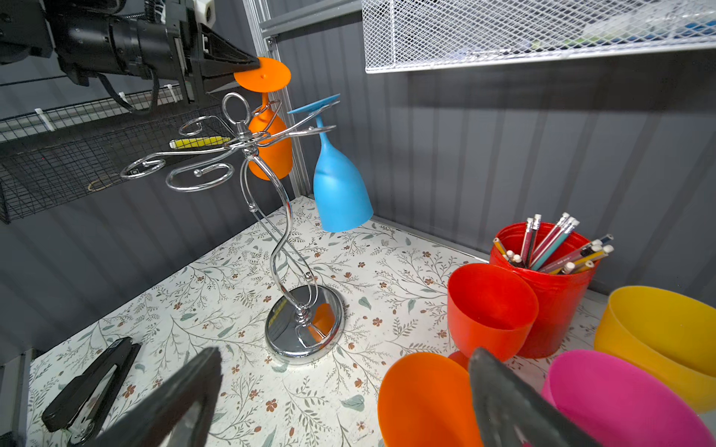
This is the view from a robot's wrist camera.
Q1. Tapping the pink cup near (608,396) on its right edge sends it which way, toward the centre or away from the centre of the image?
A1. toward the centre

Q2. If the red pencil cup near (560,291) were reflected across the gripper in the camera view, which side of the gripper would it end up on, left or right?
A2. left

